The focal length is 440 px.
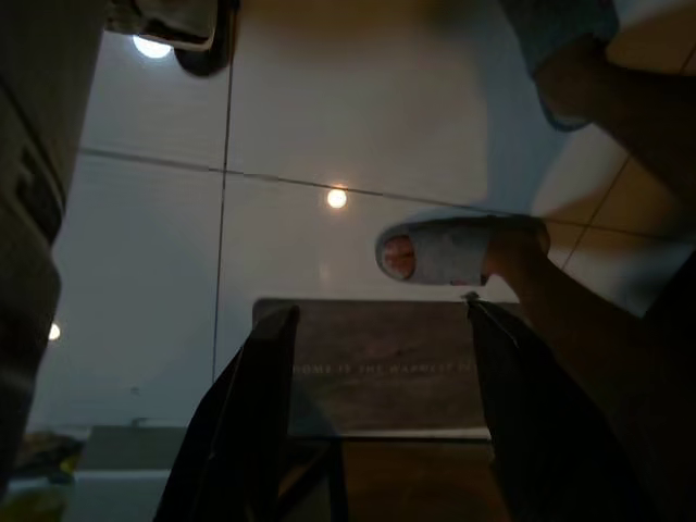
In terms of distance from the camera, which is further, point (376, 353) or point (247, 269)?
point (376, 353)

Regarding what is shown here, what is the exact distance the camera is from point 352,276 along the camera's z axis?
0.683 metres

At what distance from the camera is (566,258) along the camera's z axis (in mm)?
711

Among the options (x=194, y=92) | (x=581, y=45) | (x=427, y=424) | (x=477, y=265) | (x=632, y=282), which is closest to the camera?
(x=581, y=45)

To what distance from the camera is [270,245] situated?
0.635m

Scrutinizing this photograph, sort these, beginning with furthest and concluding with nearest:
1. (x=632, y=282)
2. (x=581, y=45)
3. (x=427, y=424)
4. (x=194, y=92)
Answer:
(x=427, y=424) → (x=632, y=282) → (x=194, y=92) → (x=581, y=45)

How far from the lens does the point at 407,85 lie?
0.524m

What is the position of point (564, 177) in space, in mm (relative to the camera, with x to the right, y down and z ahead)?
(302, -108, 619)

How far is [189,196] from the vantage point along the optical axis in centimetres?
58.4

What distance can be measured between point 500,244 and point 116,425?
79.5cm

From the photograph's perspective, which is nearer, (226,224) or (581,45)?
(581,45)

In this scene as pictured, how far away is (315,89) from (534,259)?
0.335 m

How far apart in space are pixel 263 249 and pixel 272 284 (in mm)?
66

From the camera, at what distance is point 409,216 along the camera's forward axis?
2.066ft

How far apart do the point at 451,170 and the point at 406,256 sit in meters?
0.134

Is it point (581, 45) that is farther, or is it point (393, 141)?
point (393, 141)

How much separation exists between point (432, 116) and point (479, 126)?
6.4 centimetres

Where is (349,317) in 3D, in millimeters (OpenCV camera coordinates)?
(-1, 104, 731)

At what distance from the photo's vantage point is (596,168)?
61.7cm

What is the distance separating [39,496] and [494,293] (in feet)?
3.117

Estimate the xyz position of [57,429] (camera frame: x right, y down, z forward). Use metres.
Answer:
(-0.569, 0.339, 0.846)

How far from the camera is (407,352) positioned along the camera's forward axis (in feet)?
2.601

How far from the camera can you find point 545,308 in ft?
1.624
